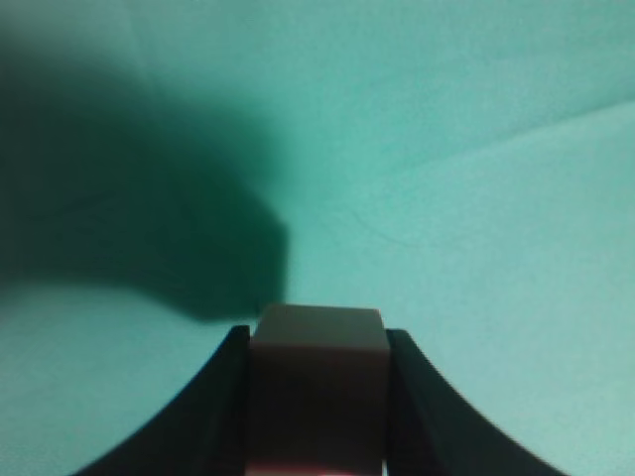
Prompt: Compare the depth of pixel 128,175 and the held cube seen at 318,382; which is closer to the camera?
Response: held cube seen at 318,382

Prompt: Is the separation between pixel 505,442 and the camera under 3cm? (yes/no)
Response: No.

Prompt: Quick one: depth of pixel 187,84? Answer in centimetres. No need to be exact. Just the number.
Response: 15

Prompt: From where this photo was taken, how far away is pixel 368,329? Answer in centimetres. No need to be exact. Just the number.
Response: 11

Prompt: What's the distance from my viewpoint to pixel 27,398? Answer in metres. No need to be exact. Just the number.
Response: 0.16

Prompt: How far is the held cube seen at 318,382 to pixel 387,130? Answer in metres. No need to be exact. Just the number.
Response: 0.09

